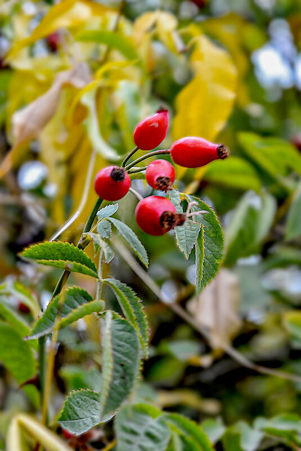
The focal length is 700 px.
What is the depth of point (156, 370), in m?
0.52
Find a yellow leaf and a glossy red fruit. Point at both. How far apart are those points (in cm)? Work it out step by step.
Yellow leaf: at (206, 93), depth ≈ 40.3 cm
Glossy red fruit: at (196, 152), depth ≈ 24.2 cm
Difference across the image ≈ 5.3 cm
Depth difference = 40.3 - 24.2 = 16.1 cm
Distance = sqrt(difference across the image^2 + depth difference^2) = sqrt(5.3^2 + 16.1^2) = 16.9 cm
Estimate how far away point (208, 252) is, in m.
0.24
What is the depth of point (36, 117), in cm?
39.0
